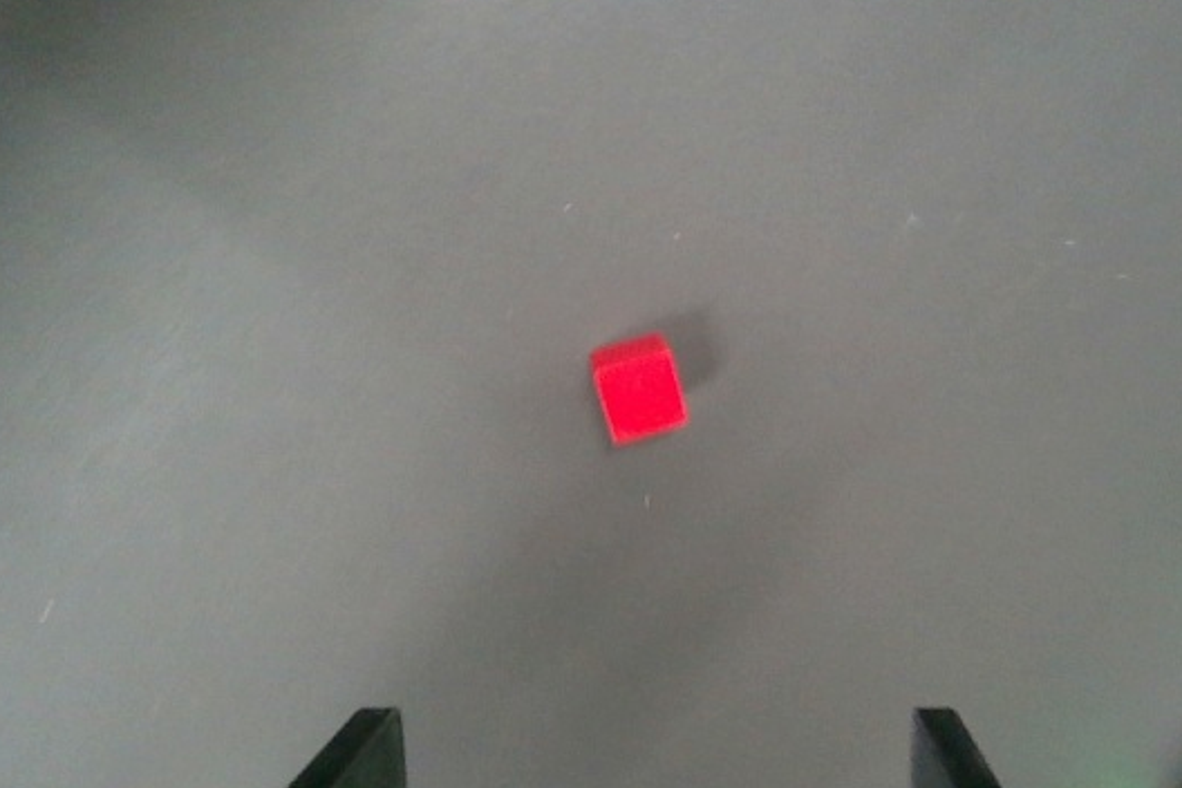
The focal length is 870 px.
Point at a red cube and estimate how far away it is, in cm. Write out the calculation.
Position in the image: (634, 374)
Opposite edges: (600, 398), (676, 379)
Size in the image = sqrt((676 - 600)^2 + (398 - 379)^2) = 78 px
Real size ≈ 3.5 cm
Distance = focal length * real size / size in the image = 870 * 3.5 / 78 = 39.0 cm
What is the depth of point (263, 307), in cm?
37.9
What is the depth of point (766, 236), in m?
0.41
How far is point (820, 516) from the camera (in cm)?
46.2
